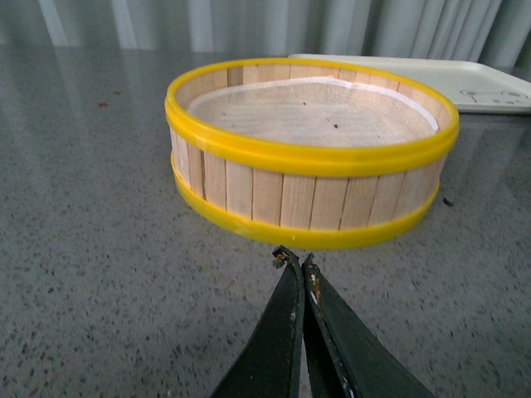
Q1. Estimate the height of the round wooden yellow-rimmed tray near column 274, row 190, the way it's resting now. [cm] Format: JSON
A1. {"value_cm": 6.5}

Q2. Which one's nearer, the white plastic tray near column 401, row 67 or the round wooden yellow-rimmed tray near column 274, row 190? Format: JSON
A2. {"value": "round wooden yellow-rimmed tray"}

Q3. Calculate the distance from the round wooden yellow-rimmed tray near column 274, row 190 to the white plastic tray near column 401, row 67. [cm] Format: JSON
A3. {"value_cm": 59.1}

